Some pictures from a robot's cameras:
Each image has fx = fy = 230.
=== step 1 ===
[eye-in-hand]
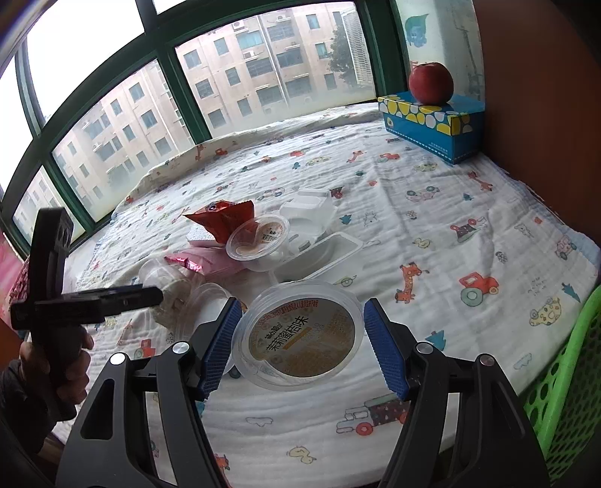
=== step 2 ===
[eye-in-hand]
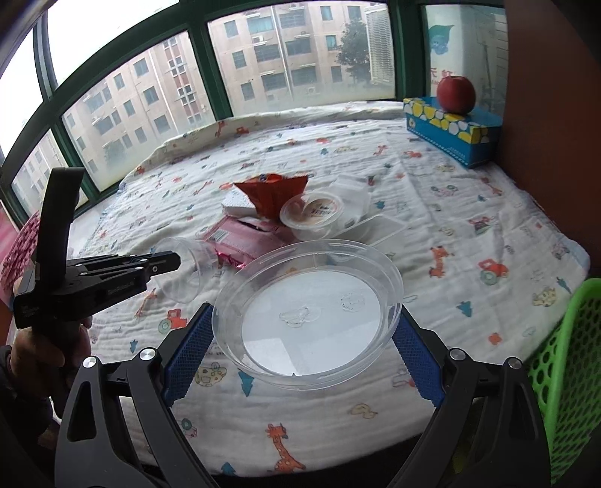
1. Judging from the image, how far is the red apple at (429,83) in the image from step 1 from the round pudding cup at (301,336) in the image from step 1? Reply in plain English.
From the red apple at (429,83) in the image from step 1 to the round pudding cup at (301,336) in the image from step 1 it is 42 cm.
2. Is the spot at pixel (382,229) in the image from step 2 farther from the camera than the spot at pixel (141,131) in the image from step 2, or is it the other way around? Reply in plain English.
Between the spot at pixel (141,131) in the image from step 2 and the spot at pixel (382,229) in the image from step 2, the one that lies farther from the camera is the spot at pixel (141,131) in the image from step 2.
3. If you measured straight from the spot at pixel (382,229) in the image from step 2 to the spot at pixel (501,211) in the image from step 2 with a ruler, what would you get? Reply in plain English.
The distance of the spot at pixel (382,229) in the image from step 2 from the spot at pixel (501,211) in the image from step 2 is about 20 cm.
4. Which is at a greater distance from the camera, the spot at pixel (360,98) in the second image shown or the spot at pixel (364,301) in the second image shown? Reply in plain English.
Looking at the spot at pixel (360,98) in the second image shown and the spot at pixel (364,301) in the second image shown, the one further back is the spot at pixel (360,98) in the second image shown.
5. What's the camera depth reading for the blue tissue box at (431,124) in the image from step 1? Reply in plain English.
The picture puts the blue tissue box at (431,124) in the image from step 1 at a depth of 31 cm.
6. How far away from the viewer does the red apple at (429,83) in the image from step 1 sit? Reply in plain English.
From where the picture was taken, the red apple at (429,83) in the image from step 1 is about 28 cm away.
